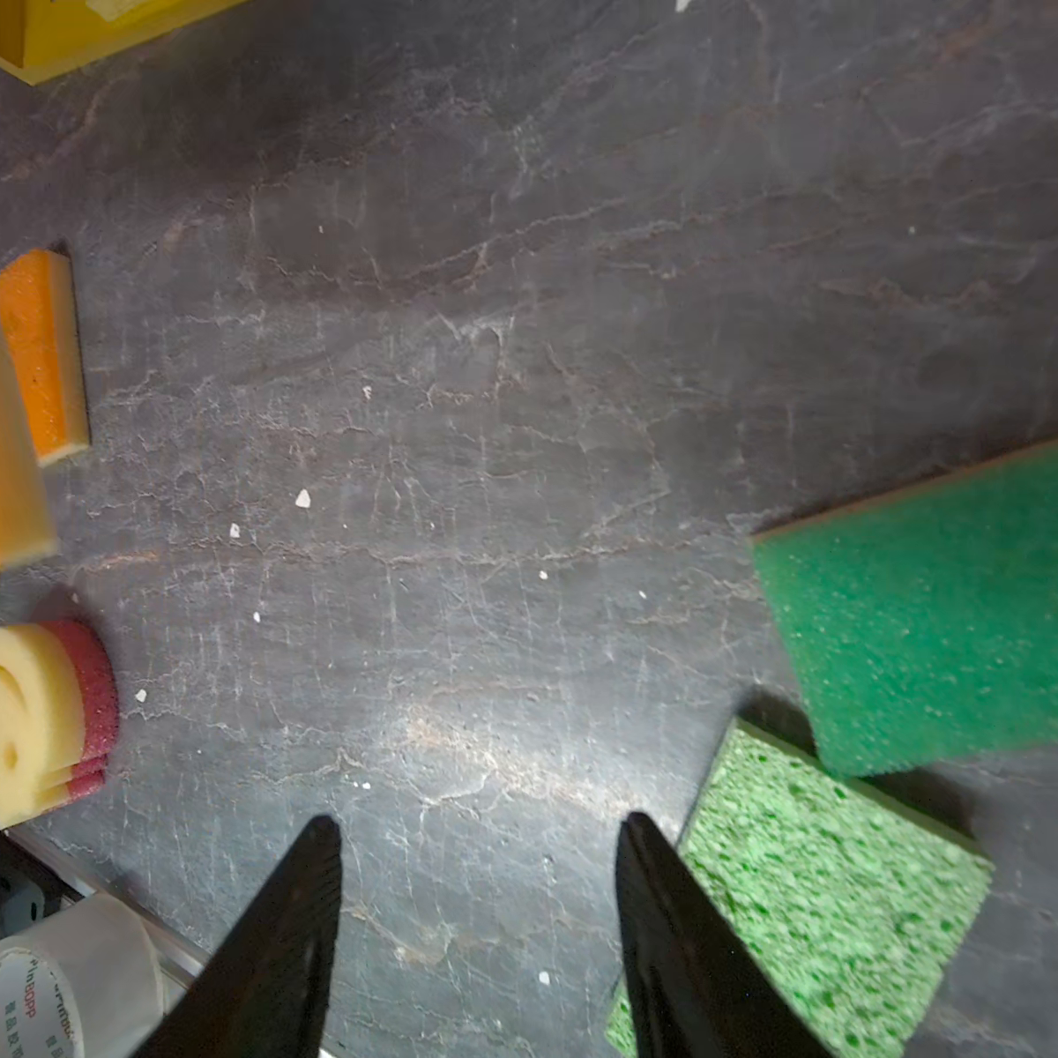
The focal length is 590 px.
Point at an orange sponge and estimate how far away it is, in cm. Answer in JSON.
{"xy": [31, 288], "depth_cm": 35.9}
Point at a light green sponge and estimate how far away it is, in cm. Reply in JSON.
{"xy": [847, 887], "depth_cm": 17.5}
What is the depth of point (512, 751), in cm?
24.1
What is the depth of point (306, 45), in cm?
29.0
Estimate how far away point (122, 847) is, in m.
0.349
